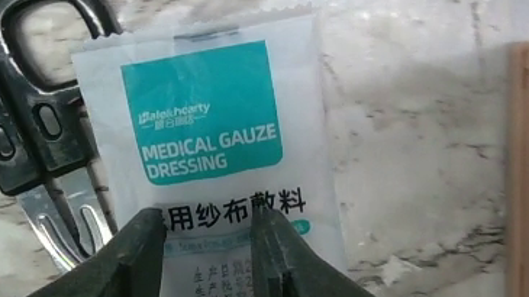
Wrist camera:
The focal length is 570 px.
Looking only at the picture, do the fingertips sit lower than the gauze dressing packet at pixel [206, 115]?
yep
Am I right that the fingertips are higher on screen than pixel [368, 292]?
yep
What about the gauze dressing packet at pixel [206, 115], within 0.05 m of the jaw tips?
yep
